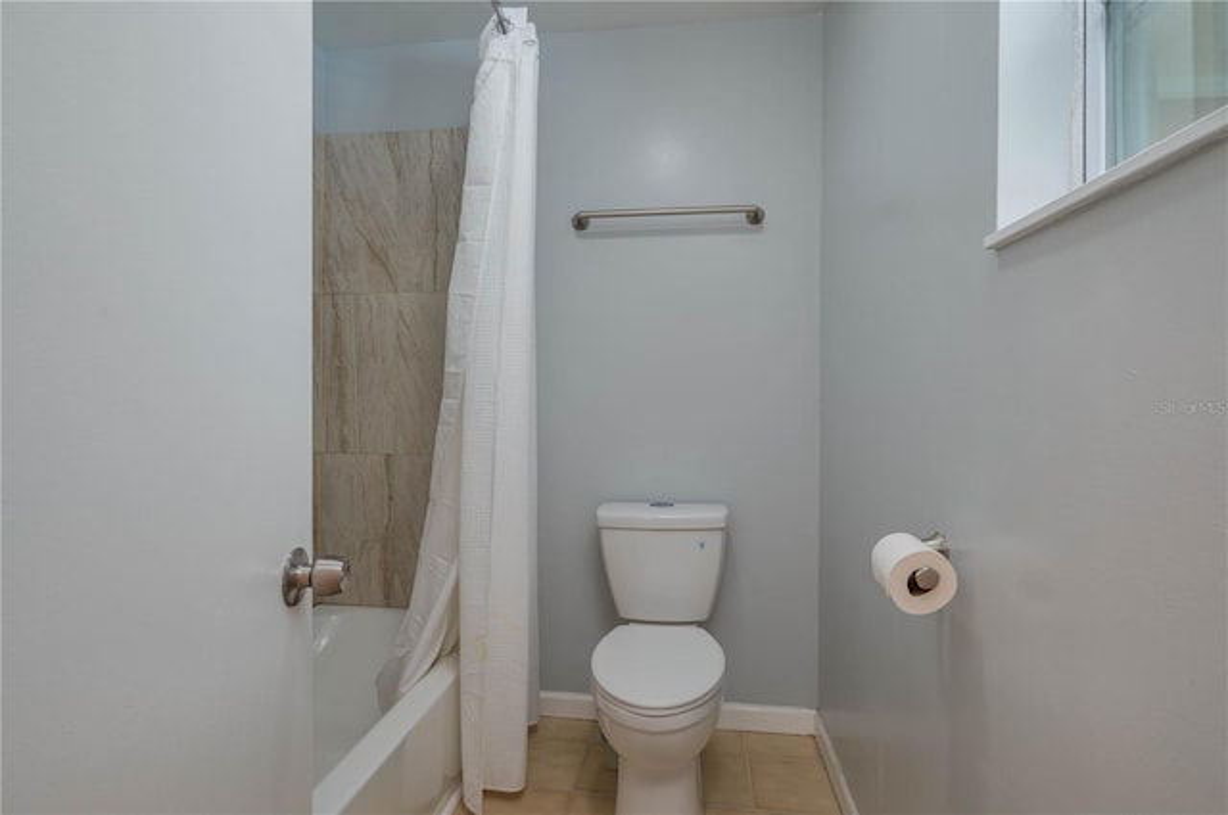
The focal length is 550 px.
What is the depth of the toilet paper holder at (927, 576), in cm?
80.4
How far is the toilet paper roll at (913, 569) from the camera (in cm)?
80.2
